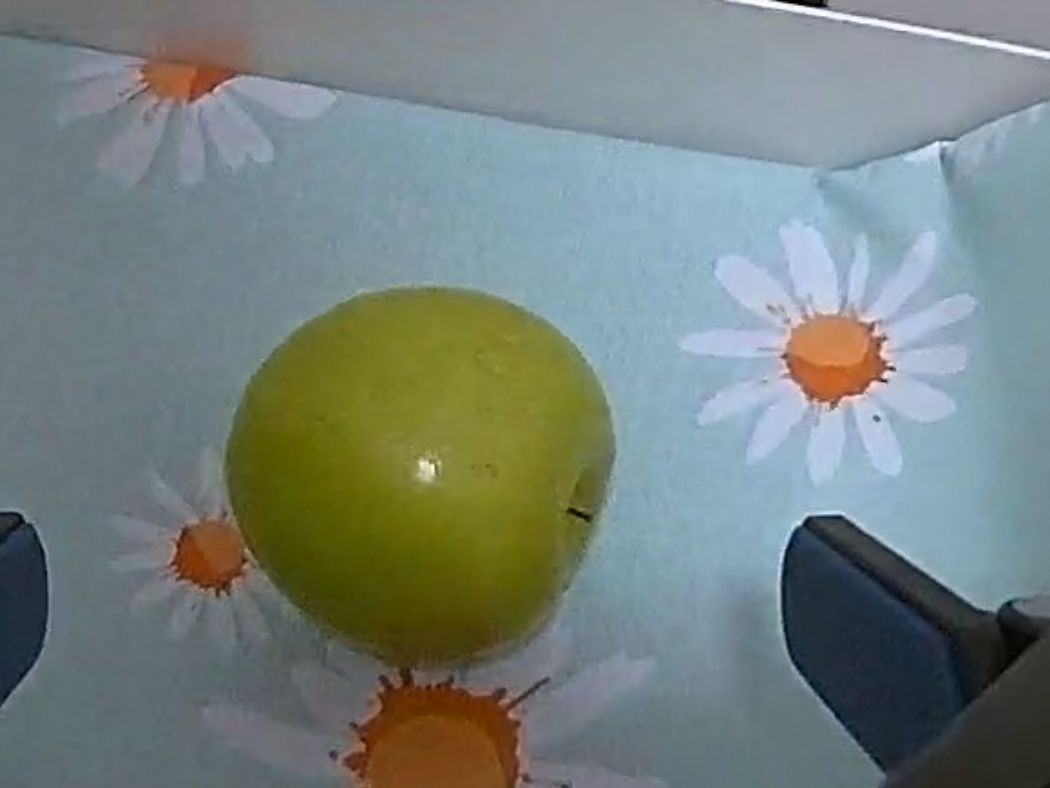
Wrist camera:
lens-to-green apple at <420, 453> distance: 0.18m
breadth of the green apple at <420, 453>: 0.05m
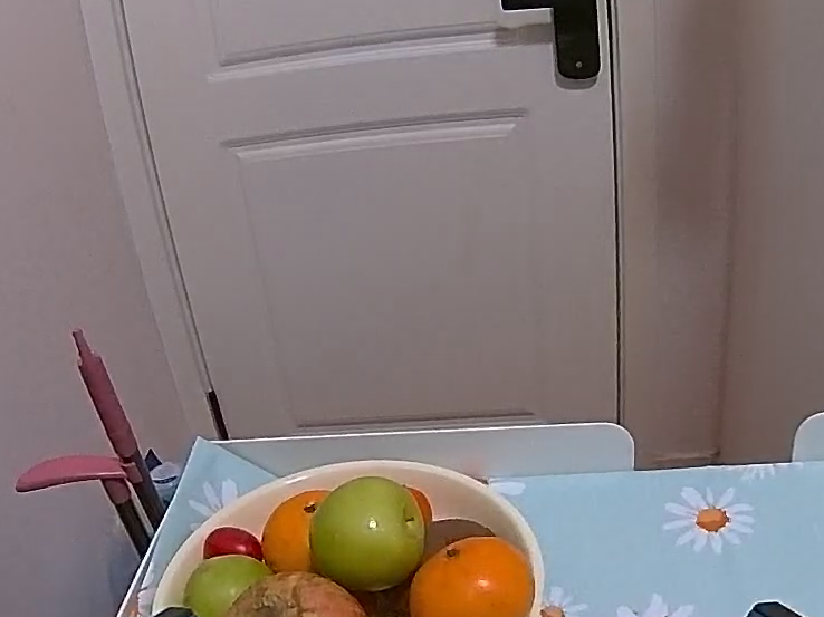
lens-to-green apple at <367, 530> distance: 0.38m
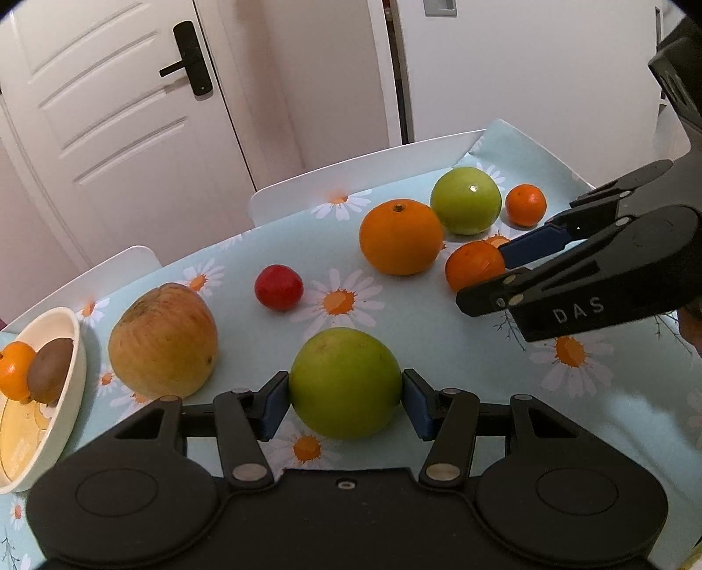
lens-to-green apple at <345, 376> distance: 0.13m
